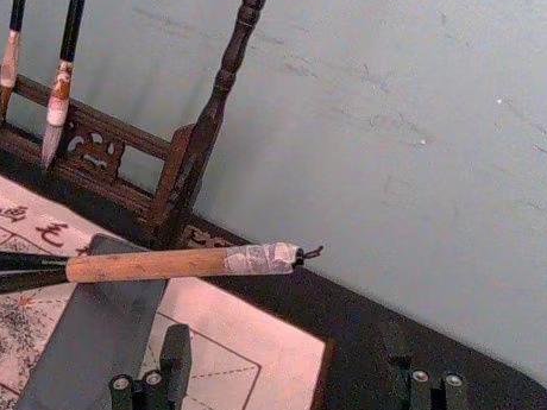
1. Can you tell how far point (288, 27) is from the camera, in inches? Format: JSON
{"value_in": 14.9}
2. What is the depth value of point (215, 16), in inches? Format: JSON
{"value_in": 15.3}
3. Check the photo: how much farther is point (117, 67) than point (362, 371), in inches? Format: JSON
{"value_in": 2.9}
